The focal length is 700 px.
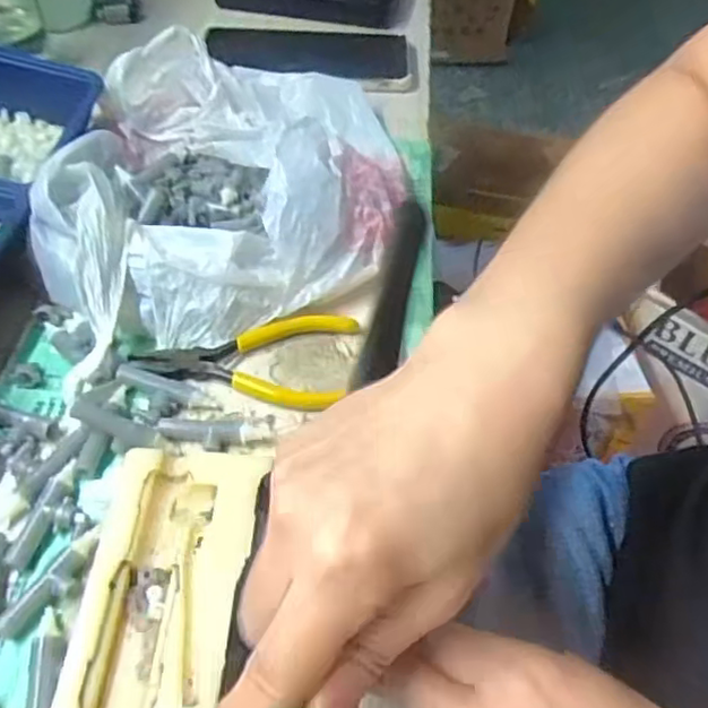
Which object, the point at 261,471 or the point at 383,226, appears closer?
the point at 261,471

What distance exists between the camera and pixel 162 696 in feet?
0.76

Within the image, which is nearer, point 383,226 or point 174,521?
point 174,521

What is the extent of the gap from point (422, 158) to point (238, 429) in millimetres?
248

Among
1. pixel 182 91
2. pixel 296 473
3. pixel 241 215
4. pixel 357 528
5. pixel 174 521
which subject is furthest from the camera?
pixel 182 91

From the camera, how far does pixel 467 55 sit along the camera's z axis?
1941 mm

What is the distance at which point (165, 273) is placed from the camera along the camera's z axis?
343mm

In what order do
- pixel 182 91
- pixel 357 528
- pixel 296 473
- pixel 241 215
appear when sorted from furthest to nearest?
1. pixel 182 91
2. pixel 241 215
3. pixel 296 473
4. pixel 357 528

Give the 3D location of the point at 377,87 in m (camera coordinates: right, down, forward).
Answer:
(0.017, -0.199, 0.524)

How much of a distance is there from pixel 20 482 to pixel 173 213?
17.4 cm

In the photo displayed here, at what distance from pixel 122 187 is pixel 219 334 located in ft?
0.36

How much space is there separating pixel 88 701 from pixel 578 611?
213 mm

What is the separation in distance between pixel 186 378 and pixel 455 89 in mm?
1705

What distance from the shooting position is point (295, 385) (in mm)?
344

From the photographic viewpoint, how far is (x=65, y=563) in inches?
10.63

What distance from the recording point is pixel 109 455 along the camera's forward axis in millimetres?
309

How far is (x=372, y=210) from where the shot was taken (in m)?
0.38

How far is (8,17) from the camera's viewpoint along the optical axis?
51.3 centimetres

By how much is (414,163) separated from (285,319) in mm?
172

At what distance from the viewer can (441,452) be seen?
191 mm

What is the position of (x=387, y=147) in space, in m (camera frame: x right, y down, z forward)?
(0.022, -0.137, 0.467)

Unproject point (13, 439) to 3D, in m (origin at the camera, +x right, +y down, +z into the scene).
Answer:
(-0.149, 0.037, 0.307)

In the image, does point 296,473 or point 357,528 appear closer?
point 357,528
